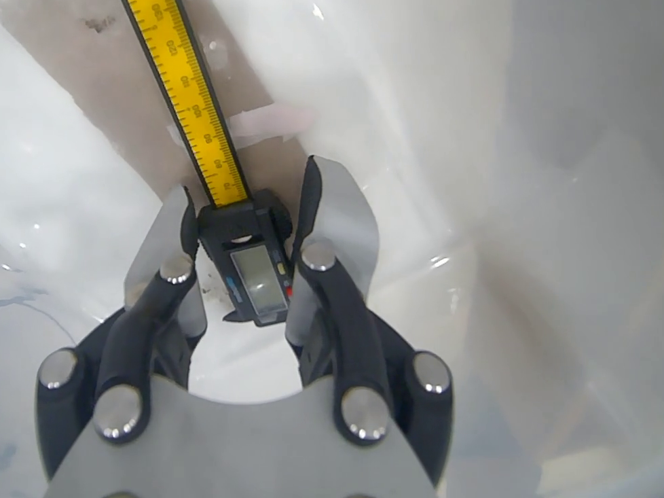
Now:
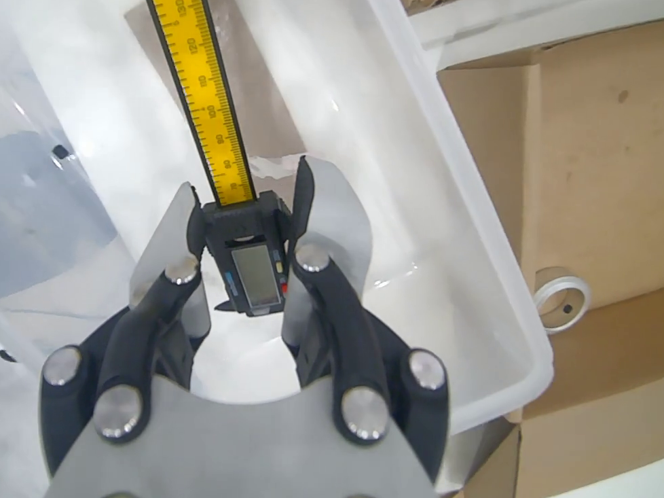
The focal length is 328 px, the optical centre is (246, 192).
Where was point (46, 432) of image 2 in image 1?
on the gripper
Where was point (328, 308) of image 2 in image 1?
on the gripper
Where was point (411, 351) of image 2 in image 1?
on the gripper
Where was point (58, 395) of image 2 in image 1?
on the gripper
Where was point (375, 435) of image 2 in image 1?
on the gripper
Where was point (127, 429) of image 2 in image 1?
on the gripper
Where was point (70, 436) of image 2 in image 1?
on the gripper
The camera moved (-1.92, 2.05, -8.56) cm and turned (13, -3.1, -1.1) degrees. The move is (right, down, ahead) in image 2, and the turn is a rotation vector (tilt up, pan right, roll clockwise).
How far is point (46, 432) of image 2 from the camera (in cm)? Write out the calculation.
Same point in image 1: it moves with the camera, so can't triangulate
Estimated depth ≈ 5.8 cm
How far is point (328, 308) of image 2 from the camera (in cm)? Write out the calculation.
Same point in image 1: it moves with the camera, so can't triangulate
Estimated depth ≈ 7.5 cm
